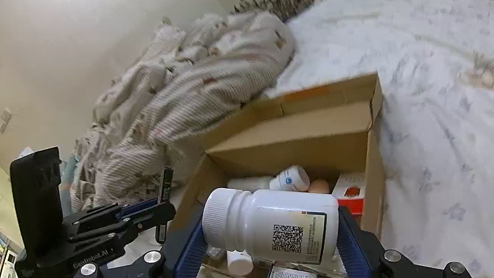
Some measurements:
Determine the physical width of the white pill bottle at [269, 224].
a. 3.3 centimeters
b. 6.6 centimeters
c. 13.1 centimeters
a. 3.3 centimeters
